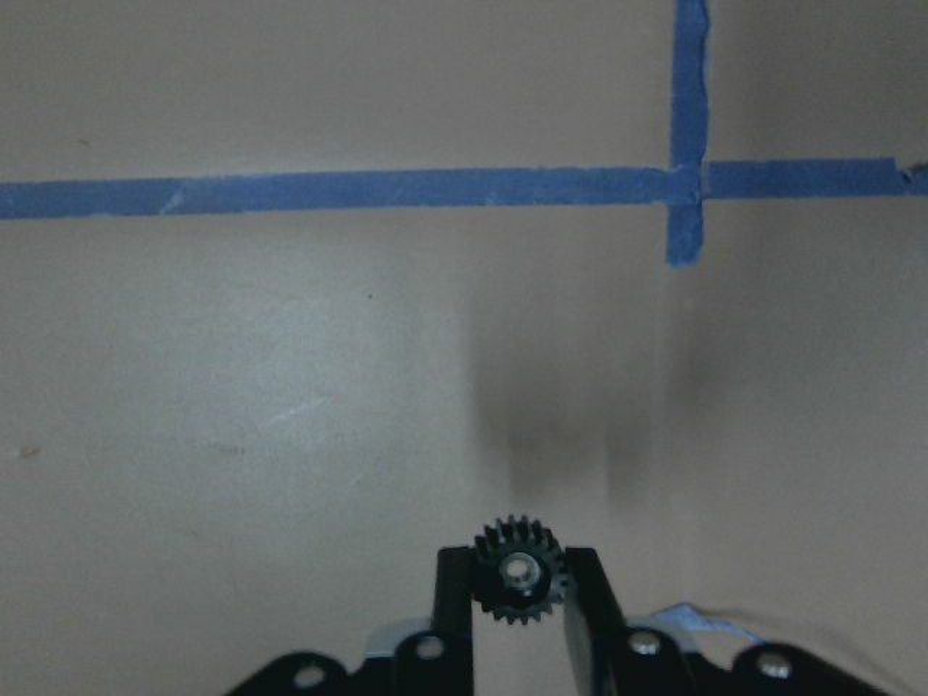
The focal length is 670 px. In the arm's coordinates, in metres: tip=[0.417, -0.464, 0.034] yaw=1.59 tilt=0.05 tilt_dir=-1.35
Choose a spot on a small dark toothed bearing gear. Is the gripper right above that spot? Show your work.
Small dark toothed bearing gear: pixel (519, 576)
Where the gripper would land: (518, 595)
Error right in the image ≈ 0.000 m
Error up in the image ≈ 0.010 m
Image right, in the arm's axes = (cos(yaw), sin(yaw)) = (cos(1.59), sin(1.59)) = (-0.019, 1.000)
Image up, in the arm's axes = (-sin(yaw), cos(yaw)) = (-1.000, -0.019)
Move = error right × image right + error up × image up = 0.000 × (-0.019, 1.000) + 0.010 × (-1.000, -0.019) = (-0.010, 0.000) m
New position = tip + move = (0.417, -0.464) + (-0.010, 0.000) = (0.407, -0.464) m
Length of the move = √((-0.010)² + 0.000²) = 0.010 m
Lined up (within 0.02 m)? 0.010 < 0.02, so yes
